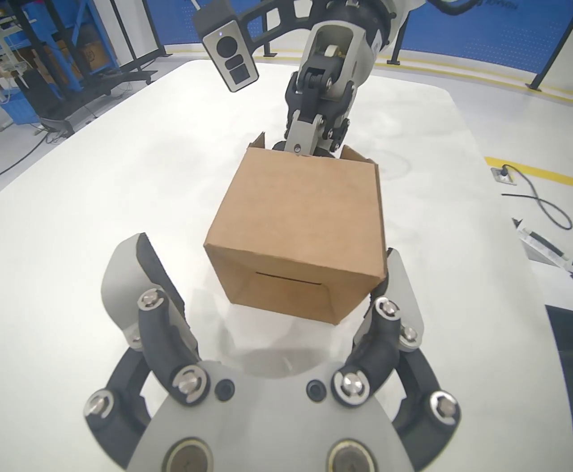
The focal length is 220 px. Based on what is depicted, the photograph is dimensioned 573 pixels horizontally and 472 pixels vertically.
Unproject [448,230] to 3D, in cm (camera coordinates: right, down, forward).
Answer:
(17.0, -0.9, 20.2)

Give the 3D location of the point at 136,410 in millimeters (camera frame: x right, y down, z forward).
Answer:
(-44, 55, 65)

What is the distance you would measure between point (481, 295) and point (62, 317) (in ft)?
1.09

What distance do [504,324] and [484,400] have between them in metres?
0.06

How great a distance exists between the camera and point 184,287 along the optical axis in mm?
170

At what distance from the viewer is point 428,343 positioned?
14.4 cm

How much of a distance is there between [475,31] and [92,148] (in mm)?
3223

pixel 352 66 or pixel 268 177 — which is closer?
pixel 268 177

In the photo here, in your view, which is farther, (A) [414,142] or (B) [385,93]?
(B) [385,93]

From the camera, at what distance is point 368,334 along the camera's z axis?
7.6 centimetres

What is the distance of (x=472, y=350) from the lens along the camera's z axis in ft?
0.46

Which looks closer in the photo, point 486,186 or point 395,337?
point 395,337

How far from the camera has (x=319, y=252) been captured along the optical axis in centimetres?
9.4

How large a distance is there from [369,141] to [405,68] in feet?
9.15

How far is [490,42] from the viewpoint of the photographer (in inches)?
69.68

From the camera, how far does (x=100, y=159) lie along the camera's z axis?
274 mm

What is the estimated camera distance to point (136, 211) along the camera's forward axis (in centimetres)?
21.9

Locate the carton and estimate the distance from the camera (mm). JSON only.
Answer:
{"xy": [299, 232], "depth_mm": 100}
